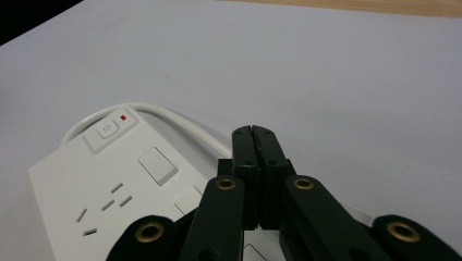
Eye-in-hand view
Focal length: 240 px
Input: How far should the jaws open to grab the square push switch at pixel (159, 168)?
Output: 1.3 cm
